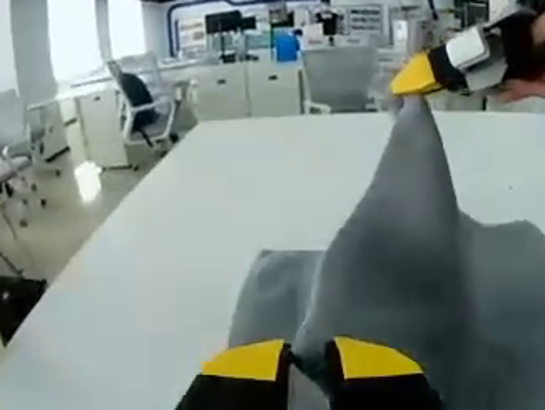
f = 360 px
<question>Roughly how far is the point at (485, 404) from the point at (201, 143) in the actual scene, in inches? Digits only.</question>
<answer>32.6</answer>
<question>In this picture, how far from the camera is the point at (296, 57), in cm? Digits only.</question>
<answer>319.8</answer>
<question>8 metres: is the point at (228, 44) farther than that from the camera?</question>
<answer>nope</answer>
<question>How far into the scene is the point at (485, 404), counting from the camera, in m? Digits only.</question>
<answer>0.198</answer>
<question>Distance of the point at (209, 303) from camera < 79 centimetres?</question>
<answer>yep</answer>
